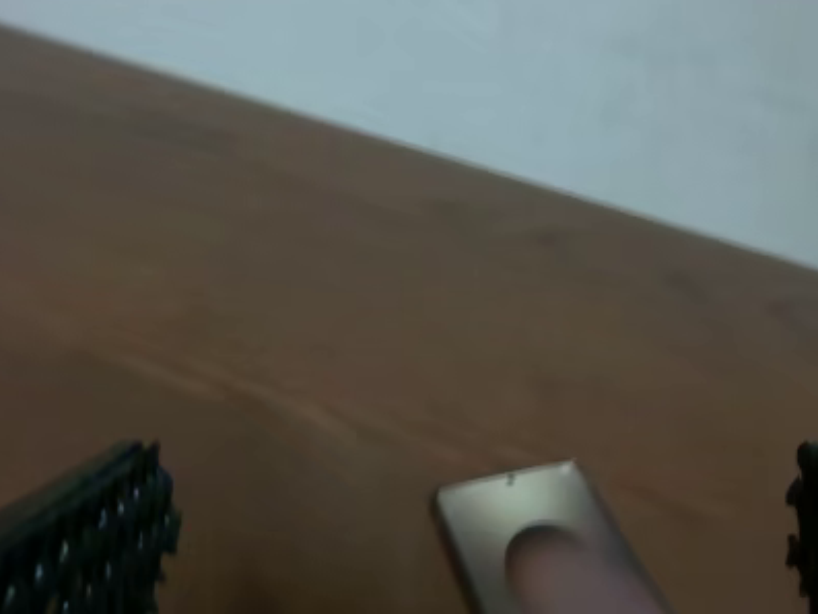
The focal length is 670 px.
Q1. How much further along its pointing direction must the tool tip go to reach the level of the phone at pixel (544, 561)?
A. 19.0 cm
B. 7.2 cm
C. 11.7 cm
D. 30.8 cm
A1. C. 11.7 cm

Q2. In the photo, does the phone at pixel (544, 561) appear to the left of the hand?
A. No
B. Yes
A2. A. No

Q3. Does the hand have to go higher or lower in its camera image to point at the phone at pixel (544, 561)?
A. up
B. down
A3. B. down

